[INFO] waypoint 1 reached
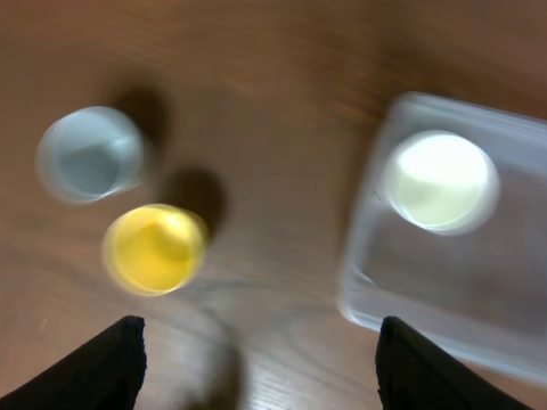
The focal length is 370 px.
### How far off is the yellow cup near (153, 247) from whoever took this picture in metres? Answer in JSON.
{"result_m": 0.36}

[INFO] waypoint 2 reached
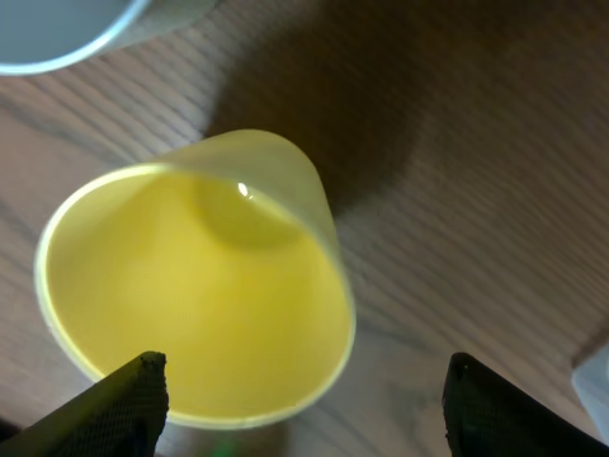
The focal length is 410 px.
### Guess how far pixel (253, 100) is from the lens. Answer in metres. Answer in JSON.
{"result_m": 0.16}

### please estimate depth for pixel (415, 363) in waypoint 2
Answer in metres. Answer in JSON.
{"result_m": 0.21}

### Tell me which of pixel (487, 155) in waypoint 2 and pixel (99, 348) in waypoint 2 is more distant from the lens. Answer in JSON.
{"result": "pixel (487, 155) in waypoint 2"}

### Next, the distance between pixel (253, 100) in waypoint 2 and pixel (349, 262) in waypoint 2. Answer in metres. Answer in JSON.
{"result_m": 0.08}

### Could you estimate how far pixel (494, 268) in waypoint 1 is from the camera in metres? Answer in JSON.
{"result_m": 0.38}

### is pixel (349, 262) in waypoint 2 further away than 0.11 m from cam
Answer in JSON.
{"result": true}

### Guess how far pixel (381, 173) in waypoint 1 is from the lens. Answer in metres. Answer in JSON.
{"result_m": 0.38}

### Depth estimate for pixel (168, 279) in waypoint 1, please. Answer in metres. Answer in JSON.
{"result_m": 0.33}

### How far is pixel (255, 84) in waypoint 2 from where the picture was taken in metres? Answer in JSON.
{"result_m": 0.16}

